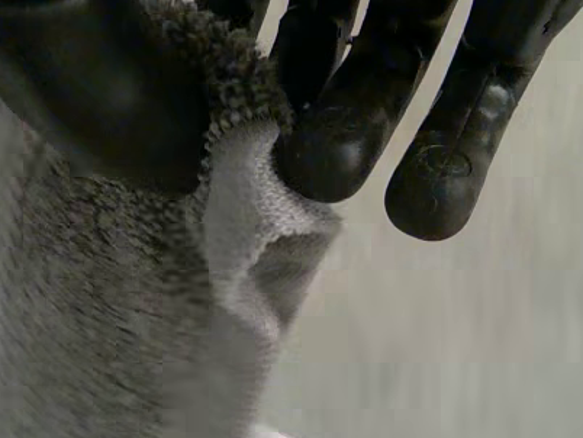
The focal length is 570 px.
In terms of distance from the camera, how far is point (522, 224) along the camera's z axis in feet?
2.014

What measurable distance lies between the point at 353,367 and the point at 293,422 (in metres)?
0.098

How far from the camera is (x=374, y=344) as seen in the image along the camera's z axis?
63.8cm

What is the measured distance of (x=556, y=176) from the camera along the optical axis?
601mm

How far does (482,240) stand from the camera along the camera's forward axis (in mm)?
616

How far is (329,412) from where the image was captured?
0.656 m

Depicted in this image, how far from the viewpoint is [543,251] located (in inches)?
24.47

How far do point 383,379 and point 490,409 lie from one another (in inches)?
5.01

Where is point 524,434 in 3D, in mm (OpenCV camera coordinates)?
(267, 248, 664)

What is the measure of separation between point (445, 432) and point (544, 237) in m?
0.250

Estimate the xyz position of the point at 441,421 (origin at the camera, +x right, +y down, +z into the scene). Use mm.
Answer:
(173, 234, 664)

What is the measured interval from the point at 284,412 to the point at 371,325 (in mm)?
145

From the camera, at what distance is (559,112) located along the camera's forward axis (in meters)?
0.584

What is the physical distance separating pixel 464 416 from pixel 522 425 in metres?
0.066

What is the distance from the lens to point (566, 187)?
1.983ft

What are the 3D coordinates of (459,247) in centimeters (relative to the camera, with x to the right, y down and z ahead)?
(17.5, 3.0, 61.2)

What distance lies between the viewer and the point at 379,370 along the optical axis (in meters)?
0.646
